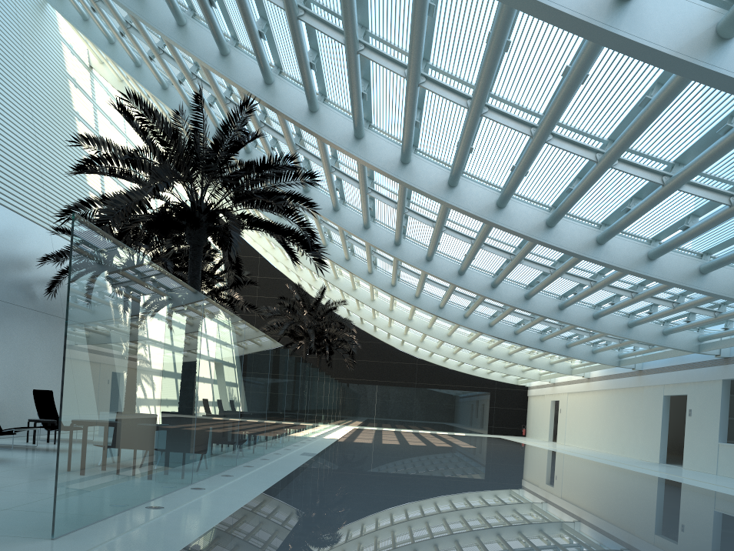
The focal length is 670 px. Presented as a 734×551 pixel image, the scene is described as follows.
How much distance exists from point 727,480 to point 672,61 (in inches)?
518

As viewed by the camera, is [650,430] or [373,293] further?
[373,293]

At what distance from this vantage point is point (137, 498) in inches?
274

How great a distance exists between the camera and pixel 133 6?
13.4 metres

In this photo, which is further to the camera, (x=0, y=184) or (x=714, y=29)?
(x=0, y=184)

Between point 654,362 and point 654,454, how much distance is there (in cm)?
318

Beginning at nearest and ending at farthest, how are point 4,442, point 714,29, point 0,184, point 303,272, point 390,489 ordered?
point 714,29
point 390,489
point 4,442
point 0,184
point 303,272

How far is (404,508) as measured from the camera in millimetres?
8281

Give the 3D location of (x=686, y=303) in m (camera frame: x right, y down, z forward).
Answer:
(6.96, 0.61, 14.70)

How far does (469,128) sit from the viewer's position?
10.2 m

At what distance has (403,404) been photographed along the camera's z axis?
4096 centimetres

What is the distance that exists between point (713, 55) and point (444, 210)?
7.83 metres

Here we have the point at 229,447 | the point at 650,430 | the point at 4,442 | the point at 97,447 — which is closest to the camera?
the point at 97,447

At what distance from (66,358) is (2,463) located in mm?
6040

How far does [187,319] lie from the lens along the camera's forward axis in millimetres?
8735

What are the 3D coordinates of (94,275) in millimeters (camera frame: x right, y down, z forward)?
(-2378, 5, 5970)

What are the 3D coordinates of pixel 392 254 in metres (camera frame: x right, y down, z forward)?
(0.69, -0.54, 18.67)

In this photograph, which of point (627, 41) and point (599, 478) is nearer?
point (627, 41)

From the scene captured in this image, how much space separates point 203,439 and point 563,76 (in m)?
6.67

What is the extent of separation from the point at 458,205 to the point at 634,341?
859cm

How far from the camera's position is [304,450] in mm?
17353

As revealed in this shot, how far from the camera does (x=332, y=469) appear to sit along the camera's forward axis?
12.8 metres

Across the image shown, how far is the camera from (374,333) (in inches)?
1679
